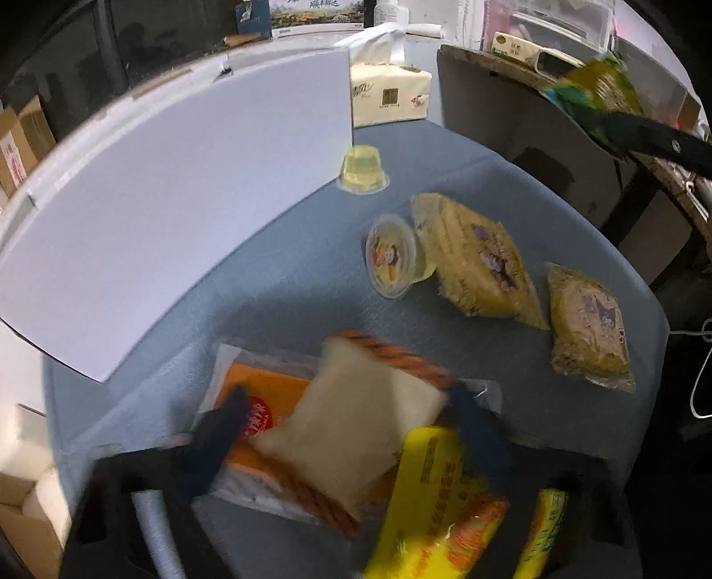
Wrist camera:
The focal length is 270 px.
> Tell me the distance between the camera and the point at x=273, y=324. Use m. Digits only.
0.160
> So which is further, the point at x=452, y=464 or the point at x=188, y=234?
point at x=188, y=234
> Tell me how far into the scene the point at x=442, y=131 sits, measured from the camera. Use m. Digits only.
0.300
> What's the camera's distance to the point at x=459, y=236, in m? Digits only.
0.145
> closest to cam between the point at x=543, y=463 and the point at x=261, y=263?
point at x=543, y=463
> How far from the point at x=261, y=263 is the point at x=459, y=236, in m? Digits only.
0.131
